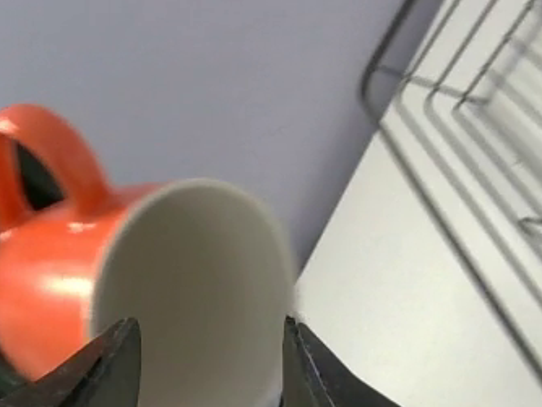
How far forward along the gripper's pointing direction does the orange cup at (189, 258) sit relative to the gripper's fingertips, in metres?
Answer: ~0.052 metres.
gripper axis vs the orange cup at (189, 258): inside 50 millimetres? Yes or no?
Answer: Yes.
